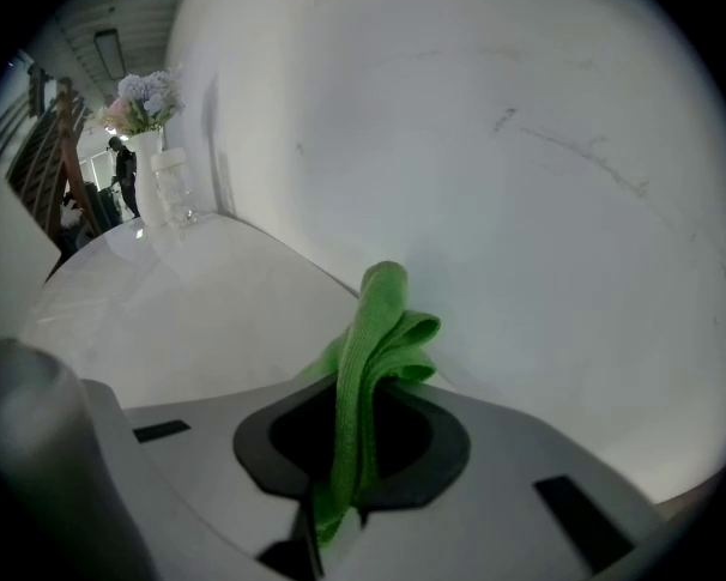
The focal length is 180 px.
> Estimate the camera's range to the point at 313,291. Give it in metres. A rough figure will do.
0.17 metres
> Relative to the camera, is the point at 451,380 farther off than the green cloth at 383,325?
yep
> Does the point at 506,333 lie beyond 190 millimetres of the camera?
nope
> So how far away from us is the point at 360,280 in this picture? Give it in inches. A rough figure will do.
6 inches
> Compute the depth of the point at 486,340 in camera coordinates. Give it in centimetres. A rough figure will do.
11 centimetres
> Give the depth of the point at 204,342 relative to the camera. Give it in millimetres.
117 millimetres
